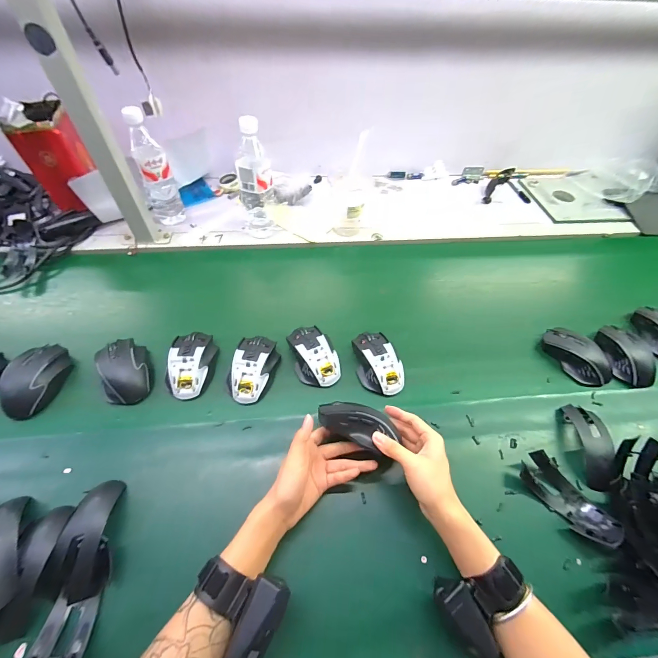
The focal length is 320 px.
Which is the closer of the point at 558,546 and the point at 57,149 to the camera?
the point at 558,546

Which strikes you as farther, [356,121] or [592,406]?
[356,121]

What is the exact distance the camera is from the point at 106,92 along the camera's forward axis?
54.2 centimetres

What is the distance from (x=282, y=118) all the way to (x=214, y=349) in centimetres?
61.9

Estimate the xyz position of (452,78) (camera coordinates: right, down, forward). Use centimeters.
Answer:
(29.7, -60.3, 78.0)

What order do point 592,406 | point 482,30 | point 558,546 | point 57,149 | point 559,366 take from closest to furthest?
point 558,546, point 592,406, point 559,366, point 57,149, point 482,30

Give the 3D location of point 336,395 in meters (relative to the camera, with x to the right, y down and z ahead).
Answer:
(0.012, 0.106, 0.519)

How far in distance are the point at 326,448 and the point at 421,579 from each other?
0.596 feet

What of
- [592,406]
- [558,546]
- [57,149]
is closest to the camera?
[558,546]

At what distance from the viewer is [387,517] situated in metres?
0.414

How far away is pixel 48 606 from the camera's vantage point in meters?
0.348

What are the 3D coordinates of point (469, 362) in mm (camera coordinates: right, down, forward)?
(253, 60, 582)

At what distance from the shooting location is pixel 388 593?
1.223 feet

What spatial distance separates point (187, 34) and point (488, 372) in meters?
0.843

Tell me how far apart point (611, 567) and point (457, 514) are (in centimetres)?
21.4

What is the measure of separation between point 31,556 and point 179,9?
2.843 ft

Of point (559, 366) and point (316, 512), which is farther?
point (559, 366)

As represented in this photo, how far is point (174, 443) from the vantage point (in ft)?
1.556

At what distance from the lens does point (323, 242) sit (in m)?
0.731

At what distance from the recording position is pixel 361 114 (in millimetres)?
830

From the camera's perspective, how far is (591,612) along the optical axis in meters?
0.369

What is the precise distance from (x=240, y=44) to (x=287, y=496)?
0.853 metres

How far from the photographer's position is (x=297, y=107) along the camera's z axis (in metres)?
0.796
